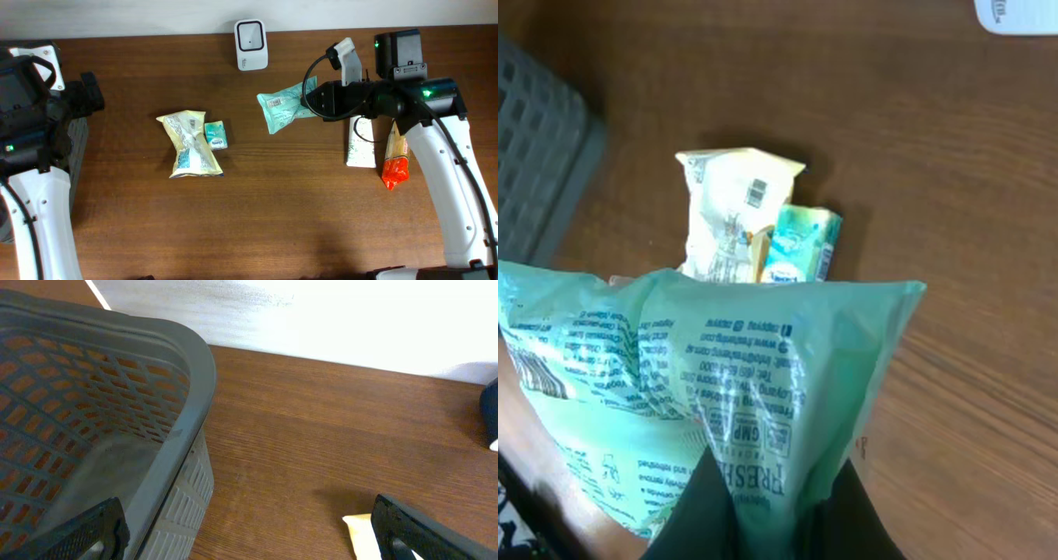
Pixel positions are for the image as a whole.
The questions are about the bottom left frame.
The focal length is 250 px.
Please tell me how far I should go up or down in the end effector's frame to center on the grey basket at <168, 372>. Use millimetres. Answer: 5 millimeters up
Identify whether the grey basket at <168, 372> is left or right of the gripper in the image. Answer: left
How far is the grey basket at <168, 372> from where the picture was taken, in millimetres? Answer: roughly 250 millimeters
